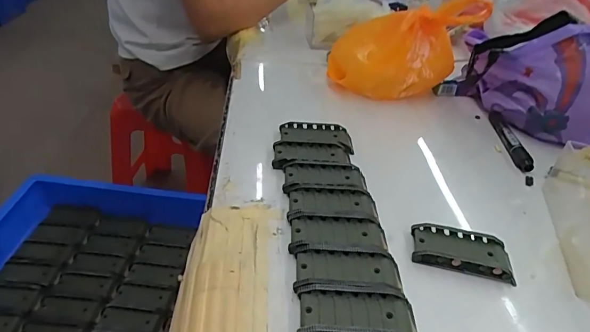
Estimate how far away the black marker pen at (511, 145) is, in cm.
59.0
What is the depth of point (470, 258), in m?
0.391
